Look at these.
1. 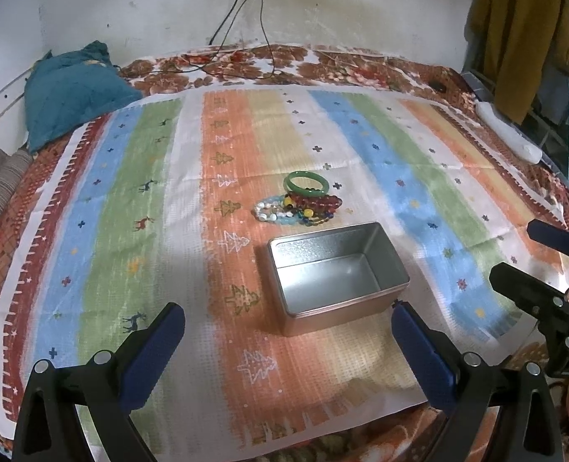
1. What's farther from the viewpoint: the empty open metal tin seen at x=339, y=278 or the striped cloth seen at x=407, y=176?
the striped cloth
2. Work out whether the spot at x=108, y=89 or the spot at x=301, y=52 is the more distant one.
the spot at x=301, y=52
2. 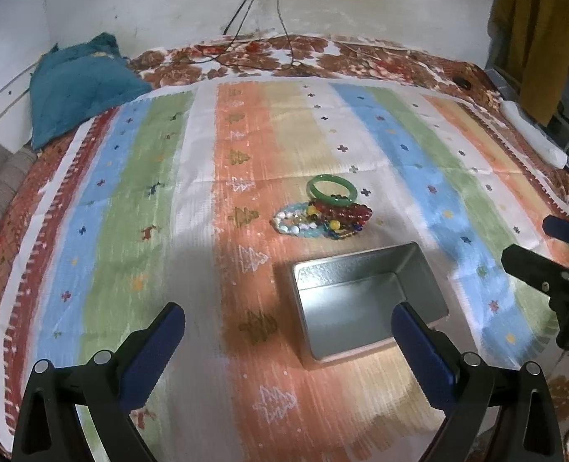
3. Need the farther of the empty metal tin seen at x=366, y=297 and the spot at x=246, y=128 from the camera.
the spot at x=246, y=128
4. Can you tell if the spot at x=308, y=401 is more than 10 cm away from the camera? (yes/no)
yes
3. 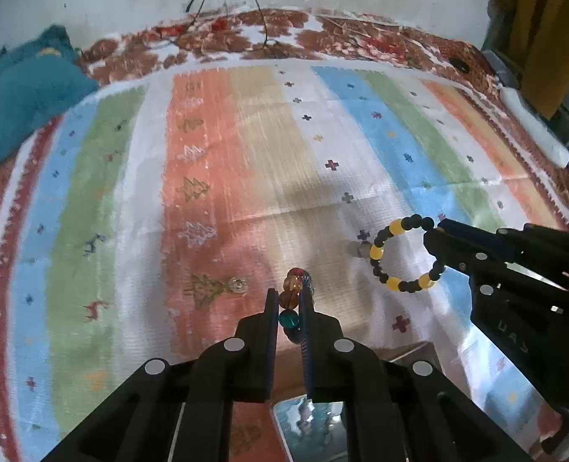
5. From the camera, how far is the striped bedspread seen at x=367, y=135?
39.0 cm
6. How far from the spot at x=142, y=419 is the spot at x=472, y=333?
32.9 cm
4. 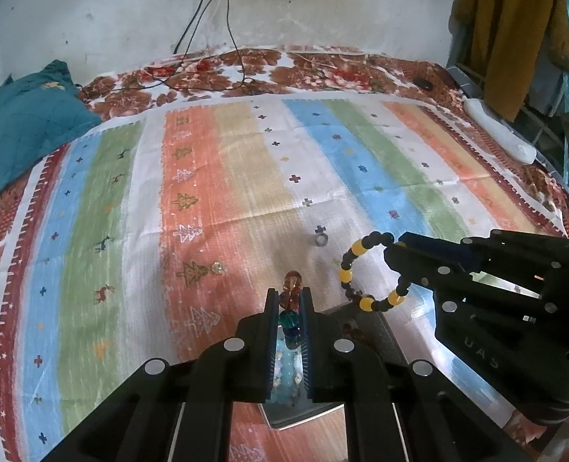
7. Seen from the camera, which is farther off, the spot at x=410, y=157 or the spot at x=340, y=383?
the spot at x=410, y=157
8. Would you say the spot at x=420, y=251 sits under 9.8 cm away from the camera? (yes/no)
no
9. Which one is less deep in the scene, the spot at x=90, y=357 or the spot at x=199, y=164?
the spot at x=90, y=357
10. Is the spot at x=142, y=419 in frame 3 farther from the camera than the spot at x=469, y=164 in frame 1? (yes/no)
no
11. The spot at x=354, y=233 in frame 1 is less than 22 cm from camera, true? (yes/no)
no
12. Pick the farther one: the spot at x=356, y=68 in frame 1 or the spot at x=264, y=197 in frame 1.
the spot at x=356, y=68 in frame 1
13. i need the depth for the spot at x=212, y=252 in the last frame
33.2 cm
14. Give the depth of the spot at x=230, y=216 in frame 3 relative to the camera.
29.1 cm
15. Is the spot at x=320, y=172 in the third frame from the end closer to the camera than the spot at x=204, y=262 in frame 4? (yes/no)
no
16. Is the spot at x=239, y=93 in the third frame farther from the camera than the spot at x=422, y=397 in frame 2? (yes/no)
yes
